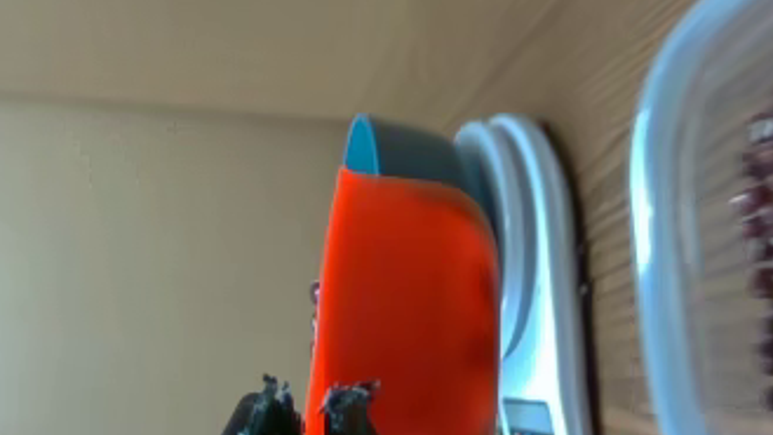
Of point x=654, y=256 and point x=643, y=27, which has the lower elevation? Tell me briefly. Point x=643, y=27 is lower.
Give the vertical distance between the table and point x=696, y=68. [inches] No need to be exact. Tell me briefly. It's 3 inches up.
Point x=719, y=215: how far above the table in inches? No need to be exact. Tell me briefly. Its height is 2 inches.
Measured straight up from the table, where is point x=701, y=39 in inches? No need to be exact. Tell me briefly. It's 3 inches up.
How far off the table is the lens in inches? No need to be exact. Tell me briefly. The camera is at 7 inches.
